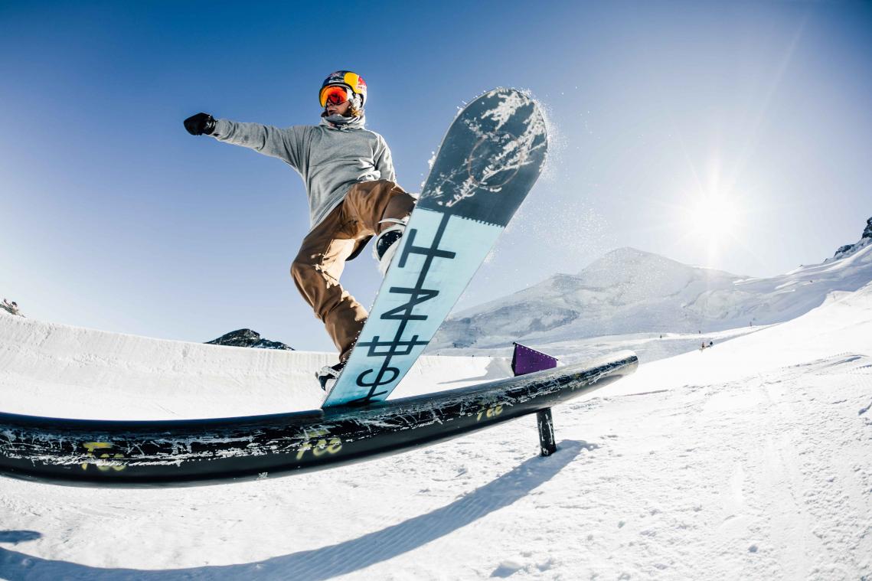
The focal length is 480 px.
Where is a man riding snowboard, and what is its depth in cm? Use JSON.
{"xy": [331, 199], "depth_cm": 236.4}
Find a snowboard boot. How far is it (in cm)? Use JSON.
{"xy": [388, 243], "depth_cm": 206.1}
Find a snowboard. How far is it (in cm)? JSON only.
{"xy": [447, 237], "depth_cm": 174.3}
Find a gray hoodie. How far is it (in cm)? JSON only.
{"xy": [318, 155], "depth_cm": 249.7}
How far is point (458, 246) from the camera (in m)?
1.785
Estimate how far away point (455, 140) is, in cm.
169.6
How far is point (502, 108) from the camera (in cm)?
175.4
